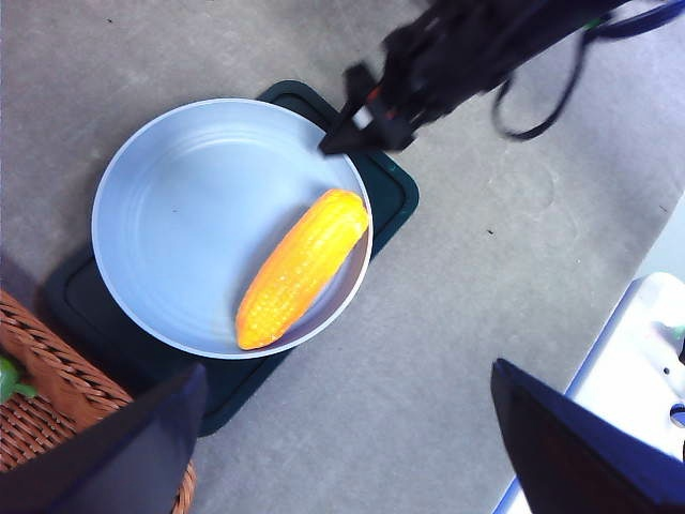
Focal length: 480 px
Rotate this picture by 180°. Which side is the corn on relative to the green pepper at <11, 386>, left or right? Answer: Left
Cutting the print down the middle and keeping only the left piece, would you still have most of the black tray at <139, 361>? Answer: Yes
